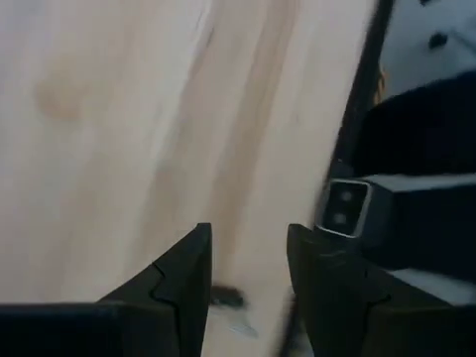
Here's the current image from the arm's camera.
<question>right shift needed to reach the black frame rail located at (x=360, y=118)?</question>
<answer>yes</answer>
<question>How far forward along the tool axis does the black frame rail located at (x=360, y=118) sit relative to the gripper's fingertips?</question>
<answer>205 mm</answer>
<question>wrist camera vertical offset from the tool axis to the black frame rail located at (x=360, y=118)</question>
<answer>up 9 mm</answer>
